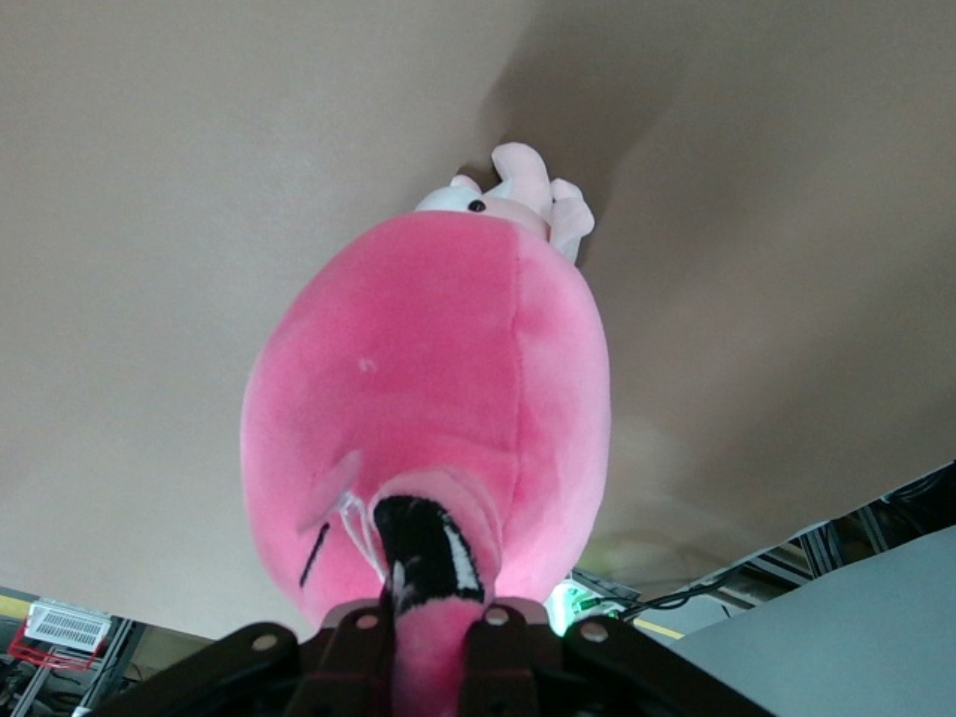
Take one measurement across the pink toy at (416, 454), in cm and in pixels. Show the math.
Real size ≈ 13.4 cm
Edge pixels: (296, 603), (572, 262)
Size in the image = √((572 − 296)² + (603 − 262)²) = 439 px
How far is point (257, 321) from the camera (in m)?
0.622
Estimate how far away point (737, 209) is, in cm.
49.9
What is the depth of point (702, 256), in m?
0.533
